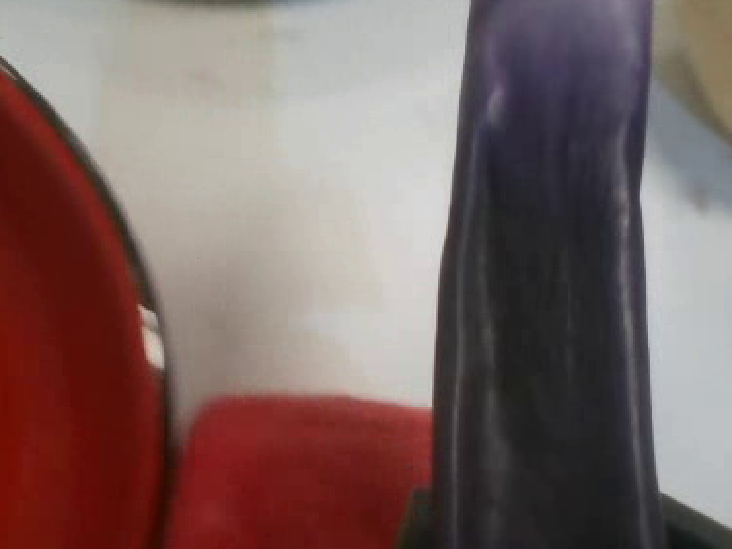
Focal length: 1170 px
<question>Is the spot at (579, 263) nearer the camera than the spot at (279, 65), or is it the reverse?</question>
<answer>the spot at (579, 263)</answer>
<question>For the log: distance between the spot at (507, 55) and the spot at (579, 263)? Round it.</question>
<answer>3 cm</answer>
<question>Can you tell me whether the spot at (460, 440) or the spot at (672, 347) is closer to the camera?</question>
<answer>the spot at (460, 440)</answer>
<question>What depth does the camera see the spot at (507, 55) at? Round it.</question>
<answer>16 cm</answer>
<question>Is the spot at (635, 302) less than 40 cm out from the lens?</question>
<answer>yes</answer>
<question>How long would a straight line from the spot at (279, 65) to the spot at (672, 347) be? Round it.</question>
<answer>14 cm</answer>
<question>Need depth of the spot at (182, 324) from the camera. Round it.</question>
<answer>30 cm</answer>
